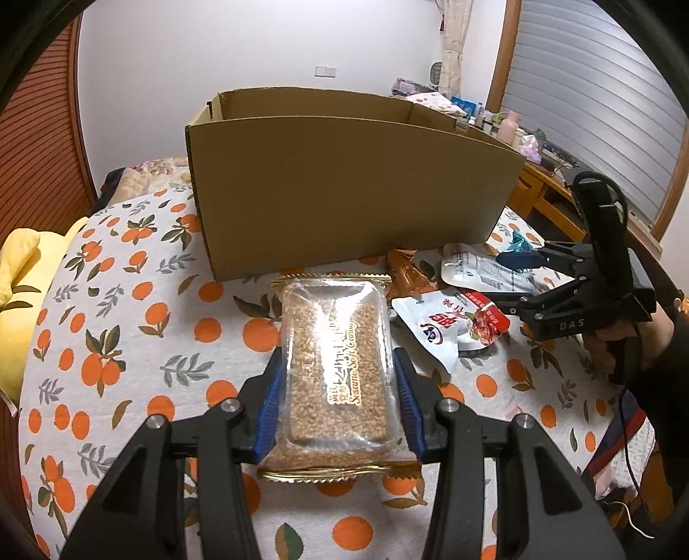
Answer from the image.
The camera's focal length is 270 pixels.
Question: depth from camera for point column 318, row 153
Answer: 146mm.

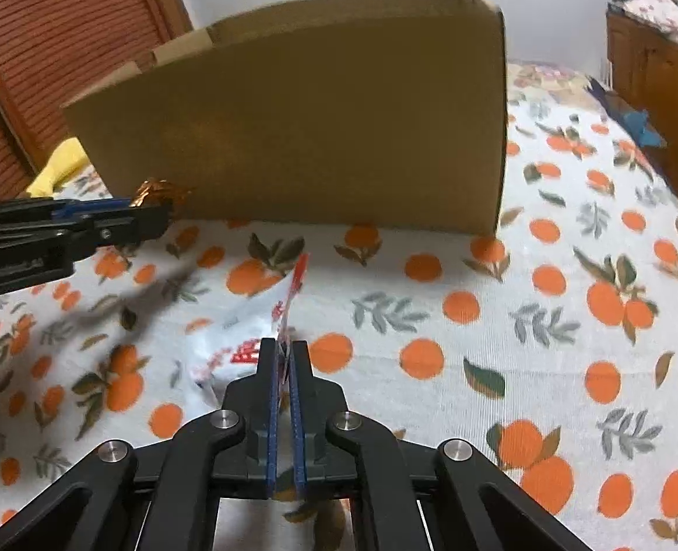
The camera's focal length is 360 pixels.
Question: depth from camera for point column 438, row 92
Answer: 140mm.

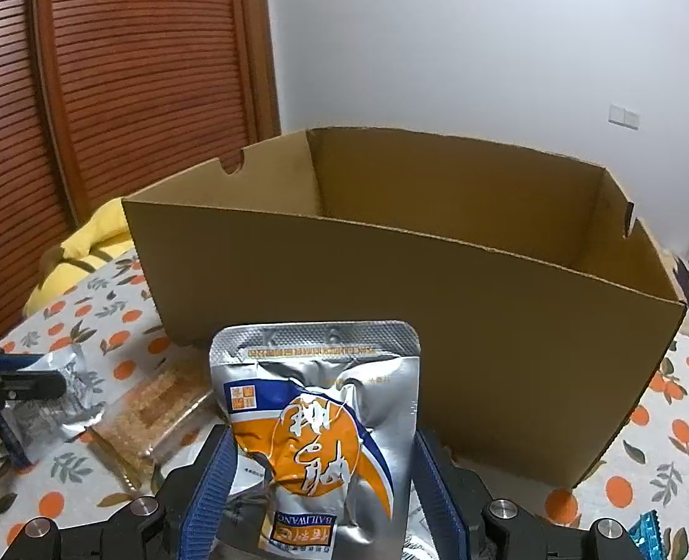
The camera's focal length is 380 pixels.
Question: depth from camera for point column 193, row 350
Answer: 242mm.

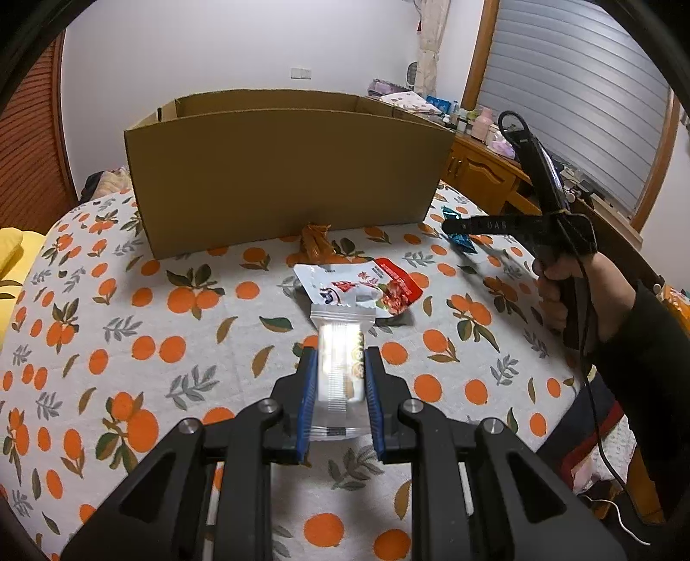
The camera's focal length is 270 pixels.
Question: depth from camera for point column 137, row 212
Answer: 249mm.

